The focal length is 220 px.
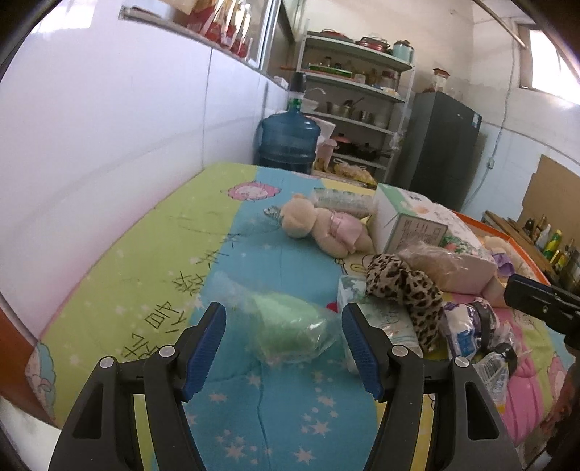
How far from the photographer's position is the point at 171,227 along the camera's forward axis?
0.229 metres

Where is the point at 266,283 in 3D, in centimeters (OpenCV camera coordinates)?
(-1.6, 2.9, 18.4)

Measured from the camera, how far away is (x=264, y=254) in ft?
0.701

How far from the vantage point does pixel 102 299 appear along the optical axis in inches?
5.32

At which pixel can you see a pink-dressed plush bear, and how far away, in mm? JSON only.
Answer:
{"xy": [319, 226], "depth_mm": 225}

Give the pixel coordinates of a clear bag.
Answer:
[290, 332]

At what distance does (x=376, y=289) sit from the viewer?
0.461 ft

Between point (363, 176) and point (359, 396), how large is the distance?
1.471 meters

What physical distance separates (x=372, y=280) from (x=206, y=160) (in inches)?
17.15

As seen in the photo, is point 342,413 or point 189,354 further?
point 342,413

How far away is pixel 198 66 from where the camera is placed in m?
0.274

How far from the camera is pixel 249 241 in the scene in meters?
0.227

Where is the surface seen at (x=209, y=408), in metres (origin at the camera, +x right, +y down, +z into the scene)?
(-0.043, 0.090, 0.096)

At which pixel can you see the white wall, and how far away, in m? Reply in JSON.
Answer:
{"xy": [108, 138], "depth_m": 0.160}

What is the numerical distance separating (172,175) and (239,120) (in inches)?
15.33

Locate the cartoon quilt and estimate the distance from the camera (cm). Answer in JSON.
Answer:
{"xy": [152, 275], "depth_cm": 16.9}

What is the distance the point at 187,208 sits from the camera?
0.878 ft

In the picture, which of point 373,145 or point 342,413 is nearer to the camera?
point 342,413

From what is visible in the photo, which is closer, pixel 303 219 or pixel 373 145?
pixel 303 219

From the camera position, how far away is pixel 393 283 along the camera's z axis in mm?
135
